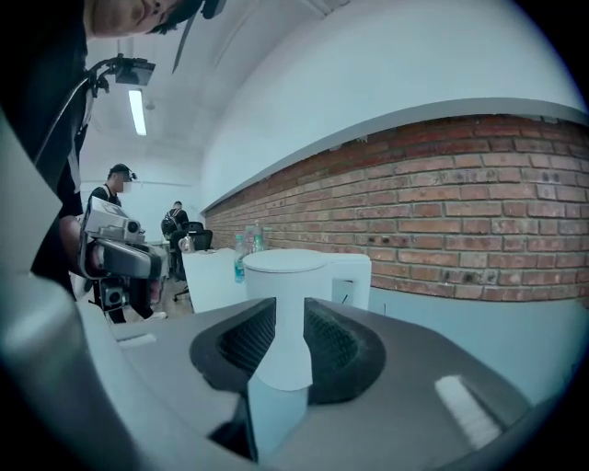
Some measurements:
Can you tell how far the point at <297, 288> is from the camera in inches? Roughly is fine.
6
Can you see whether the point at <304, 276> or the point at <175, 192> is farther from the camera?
point at <175, 192>
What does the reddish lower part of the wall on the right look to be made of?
Bricks with mortar between them.
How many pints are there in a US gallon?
There are eight pints in a US gallon.
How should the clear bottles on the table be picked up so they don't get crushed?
Gently, around the middle, without squeezing hard.
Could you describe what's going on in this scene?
A gripper with dark ribbed pads is close to a smooth white object with a round top and a handle-like part on its right. Behind it are a pale table with some bottles and a long wall, while a person leans in at the left holding a device. Two more people are further back in the room.
